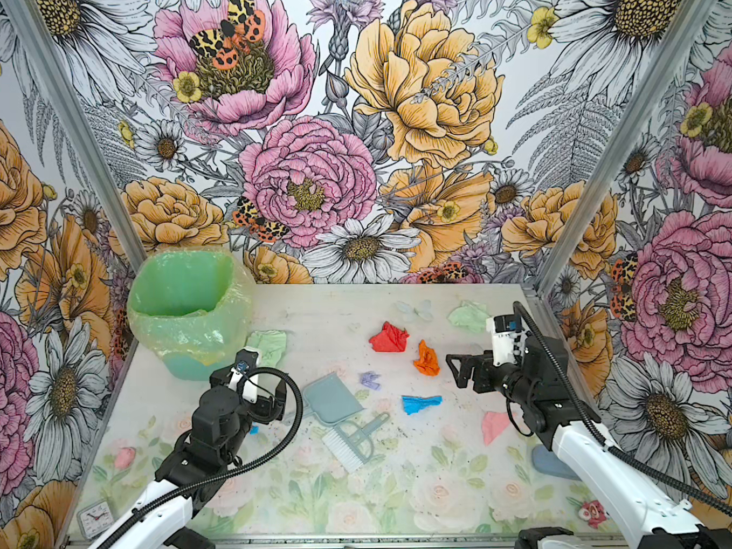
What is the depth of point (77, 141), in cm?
87.9
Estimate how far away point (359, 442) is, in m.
0.92
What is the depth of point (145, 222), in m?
1.09
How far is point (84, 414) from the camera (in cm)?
92.2
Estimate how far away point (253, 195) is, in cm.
102.8
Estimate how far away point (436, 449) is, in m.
0.92
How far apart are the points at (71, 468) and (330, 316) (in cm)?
71.0
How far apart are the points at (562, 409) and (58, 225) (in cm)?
98.5
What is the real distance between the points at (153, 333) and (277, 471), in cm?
38.6
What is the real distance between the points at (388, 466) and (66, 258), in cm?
81.7
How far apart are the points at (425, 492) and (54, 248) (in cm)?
90.8
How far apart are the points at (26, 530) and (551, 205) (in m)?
1.36
